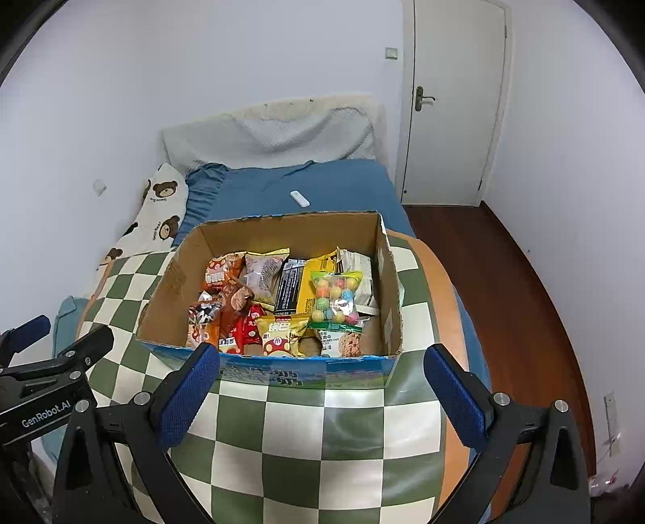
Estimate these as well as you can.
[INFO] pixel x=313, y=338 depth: 38 centimetres
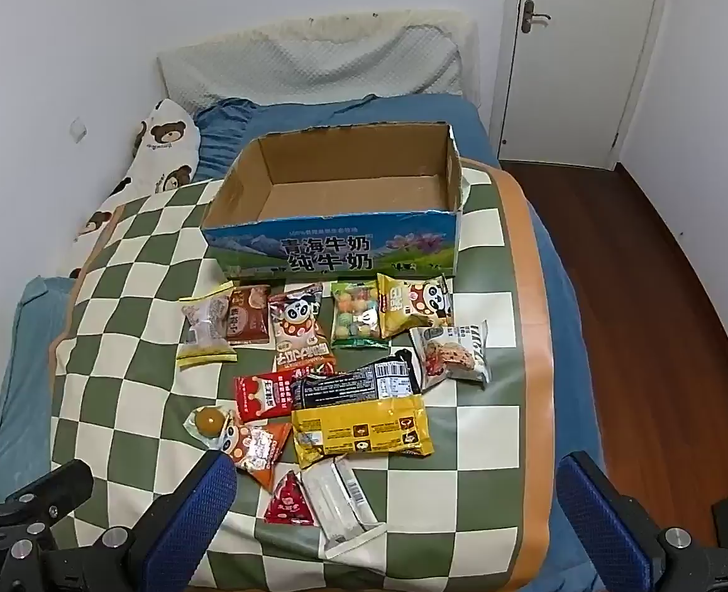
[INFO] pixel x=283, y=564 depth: 28 centimetres
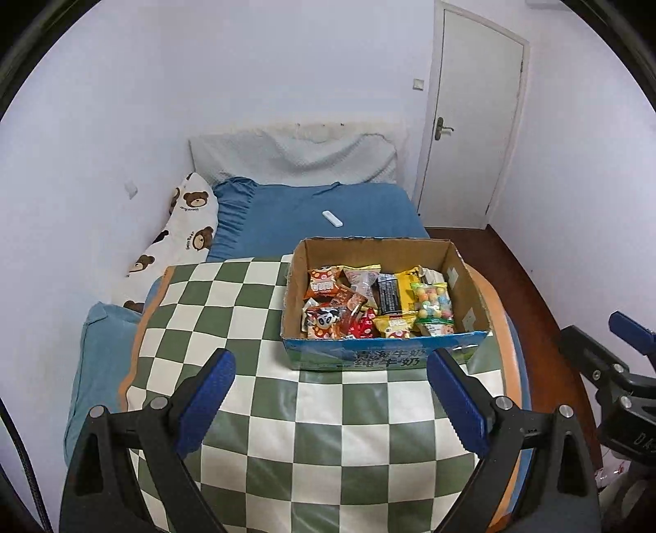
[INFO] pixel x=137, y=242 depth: 101 centimetres
